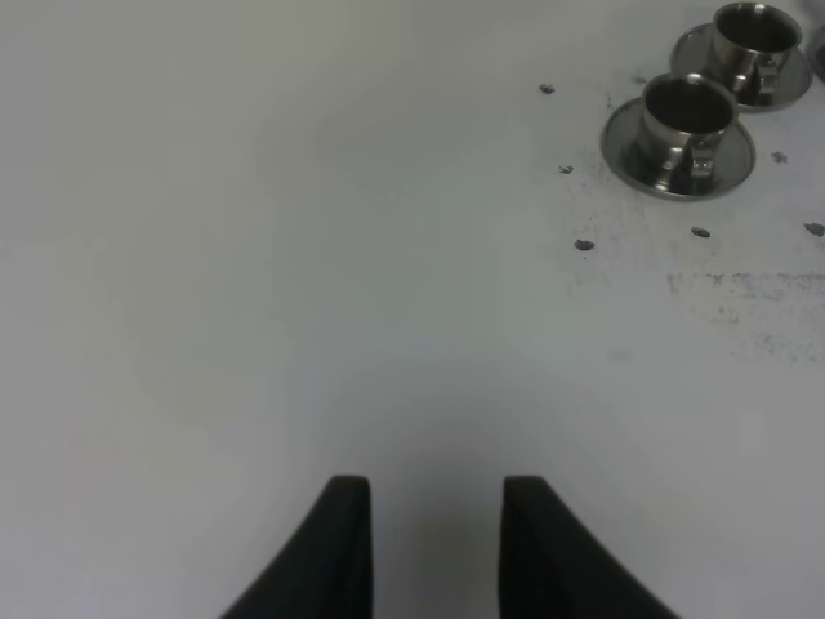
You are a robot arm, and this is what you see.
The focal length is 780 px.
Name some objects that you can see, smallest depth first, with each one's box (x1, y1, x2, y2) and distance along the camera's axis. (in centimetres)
1. metal cup: [636, 74, 739, 184]; 48.4 cm
2. metal saucer: [602, 98, 755, 201]; 49.2 cm
3. metal cup: [708, 3, 802, 101]; 53.6 cm
4. metal saucer: [670, 23, 812, 112]; 55.3 cm

